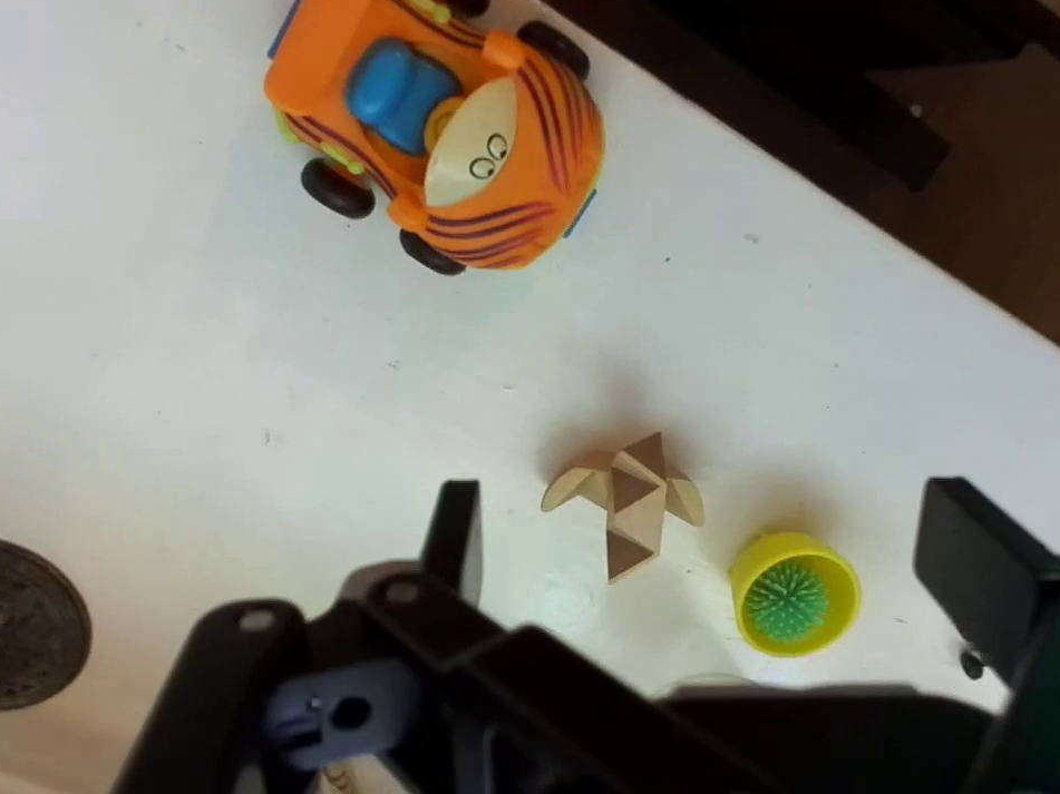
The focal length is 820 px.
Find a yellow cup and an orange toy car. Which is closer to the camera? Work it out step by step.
Yellow cup: at (842, 596), depth: about 36.5 cm
Orange toy car: at (457, 137), depth: about 25.9 cm
Depths: 25.9 < 36.5
Answer: orange toy car
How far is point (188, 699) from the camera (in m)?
0.093
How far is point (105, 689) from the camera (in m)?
0.392
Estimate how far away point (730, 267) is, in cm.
34.4
